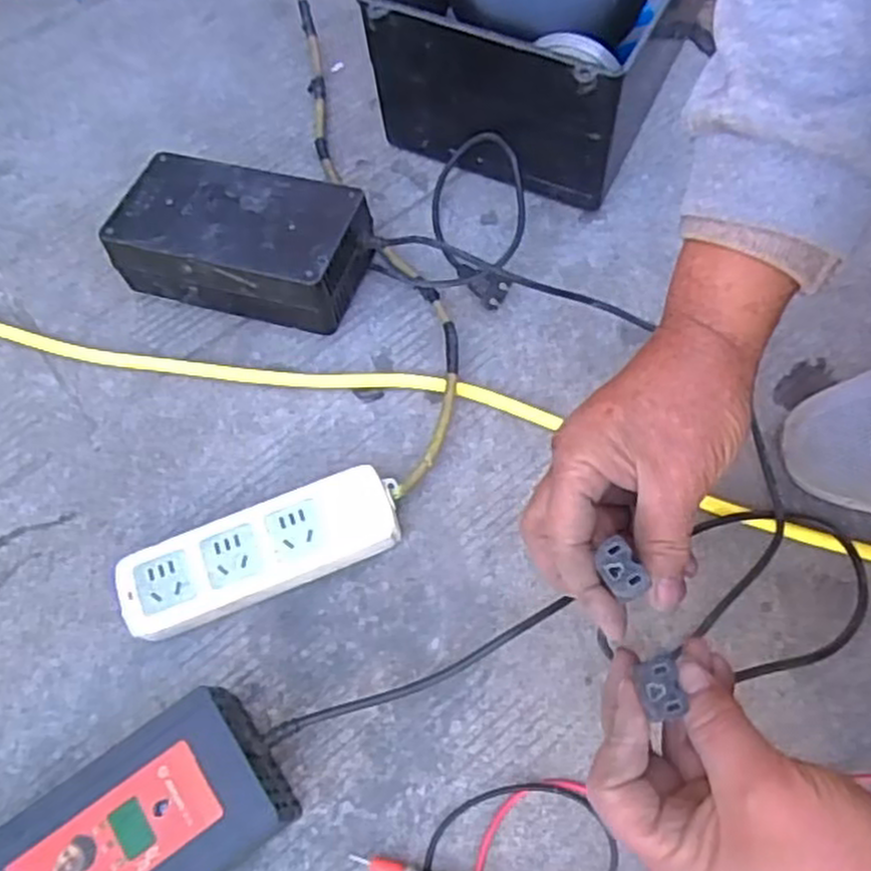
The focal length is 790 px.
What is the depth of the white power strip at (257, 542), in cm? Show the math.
Opposite edges: (119, 608), (394, 500)
True size ≈ 18.4 cm
Size in pixels = √((394 - 119)² + (608 - 500)²) = 295 px
Distance = focal length × true size / size in pixels = 790 × 18.4 / 295 = 49.3 cm
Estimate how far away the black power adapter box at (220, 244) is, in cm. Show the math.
Opposite edges: (111, 212), (366, 270)
True size ≈ 18.6 cm
Size in pixels = √((366 - 111)² + (270 - 212)²) = 262 px
Distance = focal length × true size / size in pixels = 790 × 18.6 / 262 = 56.1 cm
